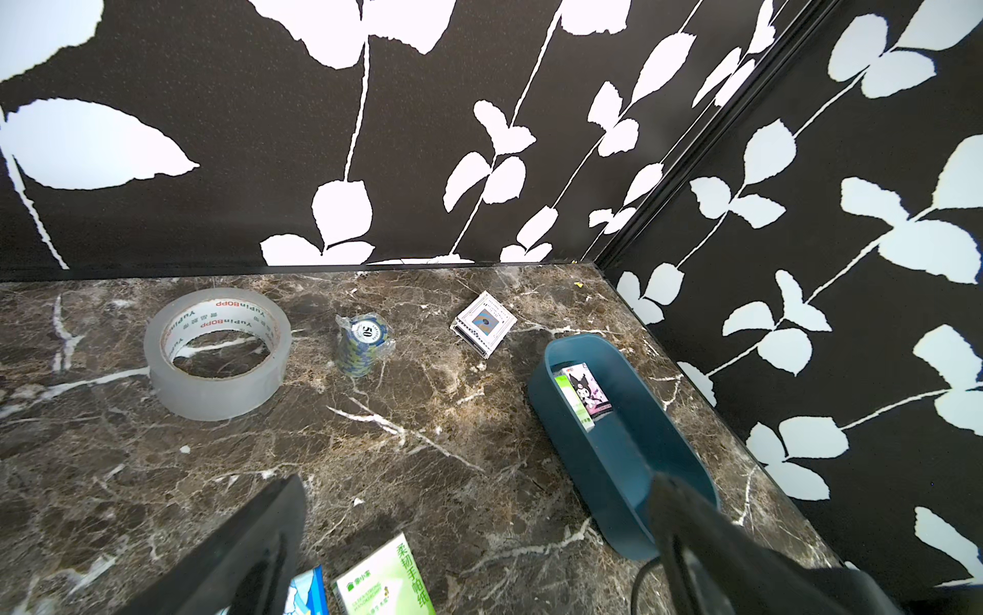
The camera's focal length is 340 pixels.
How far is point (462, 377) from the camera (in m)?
0.430
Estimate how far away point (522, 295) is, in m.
0.611
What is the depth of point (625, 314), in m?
0.748
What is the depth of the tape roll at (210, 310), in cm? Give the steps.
Real size ≈ 10.7 cm
Opposite edges: (209, 289), (229, 418)
Apparent size = √((229 − 209)² + (418 − 289)²) = 131 px
Distance = focal length × real size / apparent size = 340 × 10.7 / 131 = 27.8 cm
